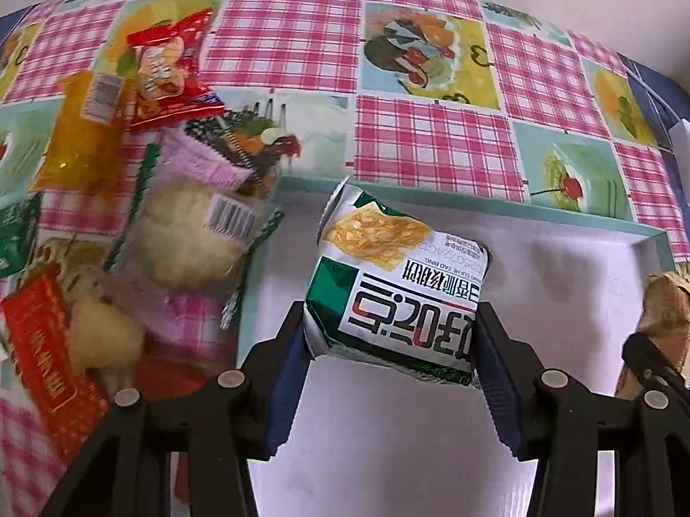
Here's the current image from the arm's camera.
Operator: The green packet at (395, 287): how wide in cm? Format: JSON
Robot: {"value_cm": 5.1}
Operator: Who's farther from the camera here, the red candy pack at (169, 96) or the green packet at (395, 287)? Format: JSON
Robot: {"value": "red candy pack"}
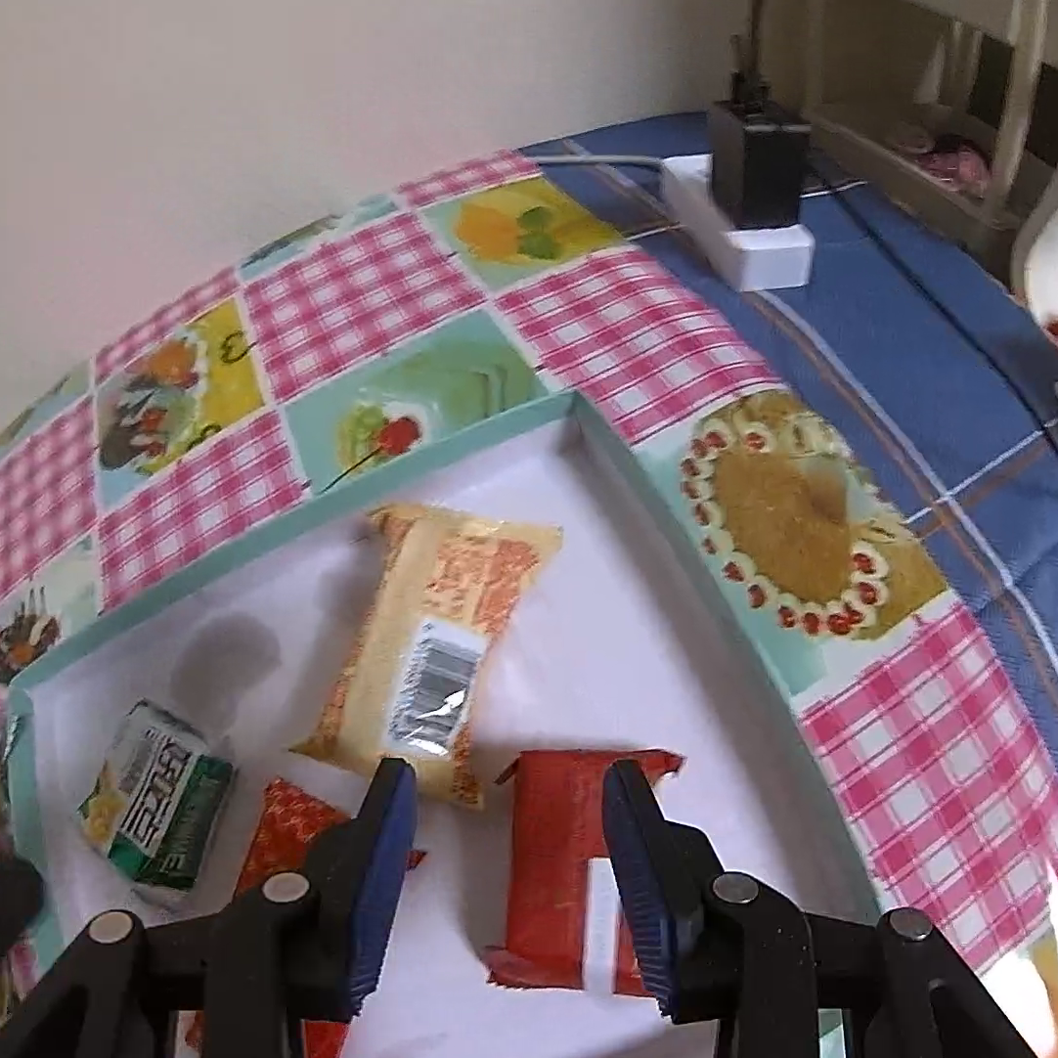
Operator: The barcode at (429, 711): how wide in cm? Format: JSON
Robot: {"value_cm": 1.9}
